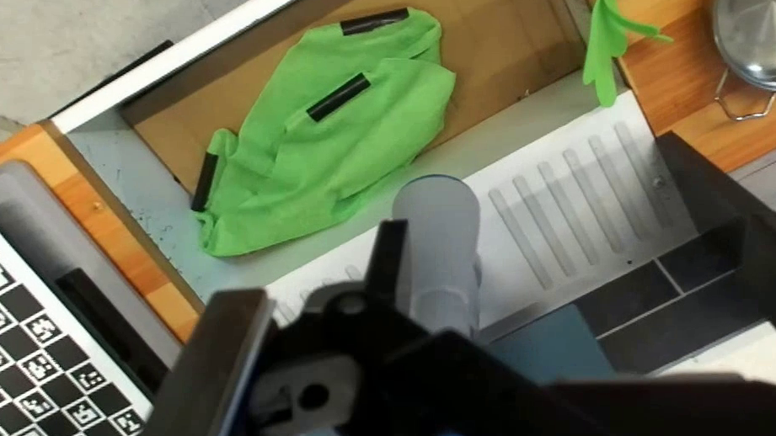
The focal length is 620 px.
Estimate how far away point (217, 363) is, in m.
0.097
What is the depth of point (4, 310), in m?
0.346
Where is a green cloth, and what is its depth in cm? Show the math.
Location: (301, 167)
Endpoints: (205, 250), (436, 19)
Size in pixels = sqrt((436 - 205)^2 + (250 - 19)^2) = 327 px
True size ≈ 23.5 cm
Depth = focal length * true size / size in pixels = 620 * 23.5 / 327 = 44.6 cm
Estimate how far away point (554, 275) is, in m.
0.413
